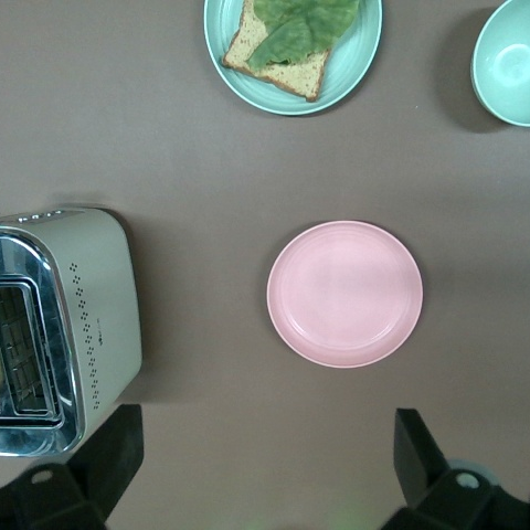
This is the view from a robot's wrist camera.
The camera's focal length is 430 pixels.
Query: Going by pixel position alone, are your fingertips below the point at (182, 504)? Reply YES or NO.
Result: NO
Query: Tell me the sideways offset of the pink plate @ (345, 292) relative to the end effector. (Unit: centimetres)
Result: 7.5 centimetres right
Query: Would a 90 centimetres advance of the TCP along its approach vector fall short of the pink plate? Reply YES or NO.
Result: NO
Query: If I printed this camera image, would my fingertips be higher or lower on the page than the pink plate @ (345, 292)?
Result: lower
